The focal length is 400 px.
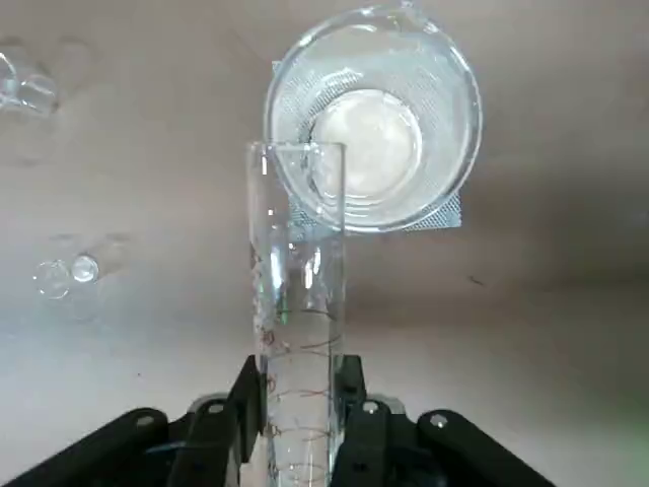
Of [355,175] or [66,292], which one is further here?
[66,292]

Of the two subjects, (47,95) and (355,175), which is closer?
(355,175)

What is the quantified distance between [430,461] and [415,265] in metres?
0.336

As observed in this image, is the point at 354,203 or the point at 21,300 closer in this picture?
the point at 354,203

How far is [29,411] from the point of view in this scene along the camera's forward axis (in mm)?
468

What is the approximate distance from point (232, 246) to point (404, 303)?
0.197 meters

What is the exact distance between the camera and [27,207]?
1.412ft

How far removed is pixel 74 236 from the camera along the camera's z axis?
0.433 m

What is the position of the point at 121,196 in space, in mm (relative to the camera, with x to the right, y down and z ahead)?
(-222, -57, 424)

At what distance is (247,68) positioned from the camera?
399mm

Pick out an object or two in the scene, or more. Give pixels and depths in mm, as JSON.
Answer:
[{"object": "graduated cylinder", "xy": [298, 304], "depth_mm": 115}]

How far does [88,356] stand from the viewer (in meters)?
0.454

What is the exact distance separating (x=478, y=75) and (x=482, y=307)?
0.791 feet

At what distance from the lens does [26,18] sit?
1.311 ft

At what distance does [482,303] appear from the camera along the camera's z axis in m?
0.426

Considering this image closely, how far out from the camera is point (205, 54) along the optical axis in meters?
0.399

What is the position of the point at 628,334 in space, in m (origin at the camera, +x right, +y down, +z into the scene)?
(0.329, 0.093, 0.424)

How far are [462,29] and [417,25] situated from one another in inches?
10.69
